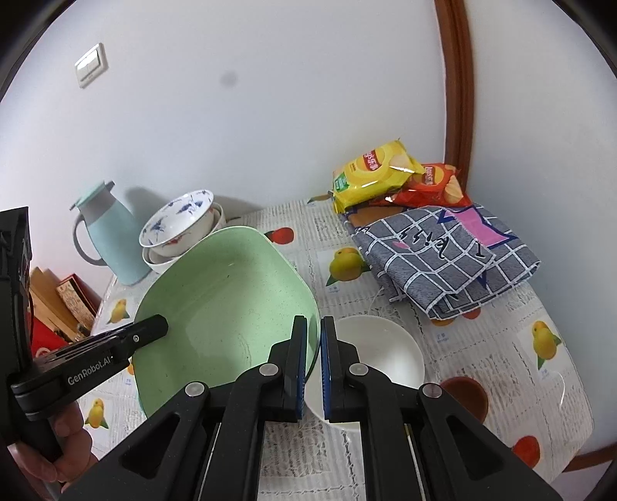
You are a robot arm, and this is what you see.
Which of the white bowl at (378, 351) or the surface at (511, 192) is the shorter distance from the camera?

the white bowl at (378, 351)

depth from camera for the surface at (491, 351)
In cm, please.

22.7 centimeters

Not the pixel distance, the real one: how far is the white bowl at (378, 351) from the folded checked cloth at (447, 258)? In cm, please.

17.6 centimeters

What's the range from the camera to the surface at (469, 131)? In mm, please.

429 millimeters

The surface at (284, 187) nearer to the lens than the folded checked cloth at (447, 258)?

no

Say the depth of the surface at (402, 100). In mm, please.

426 millimeters

